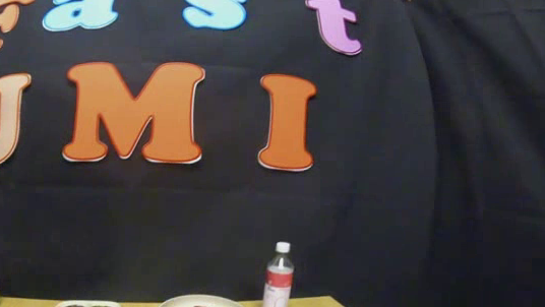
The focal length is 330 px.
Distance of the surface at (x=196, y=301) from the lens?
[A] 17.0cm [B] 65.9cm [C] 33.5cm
B
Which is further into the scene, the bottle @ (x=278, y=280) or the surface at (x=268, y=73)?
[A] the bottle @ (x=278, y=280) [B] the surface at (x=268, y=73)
B
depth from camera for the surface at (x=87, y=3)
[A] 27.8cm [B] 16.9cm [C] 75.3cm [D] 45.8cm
C
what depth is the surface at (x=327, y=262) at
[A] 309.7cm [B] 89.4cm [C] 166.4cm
B
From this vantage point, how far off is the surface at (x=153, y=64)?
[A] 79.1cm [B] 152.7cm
A
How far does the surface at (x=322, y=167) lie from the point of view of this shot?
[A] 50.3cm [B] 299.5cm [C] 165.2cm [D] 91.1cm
D
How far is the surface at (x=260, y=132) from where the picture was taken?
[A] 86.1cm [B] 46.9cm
A
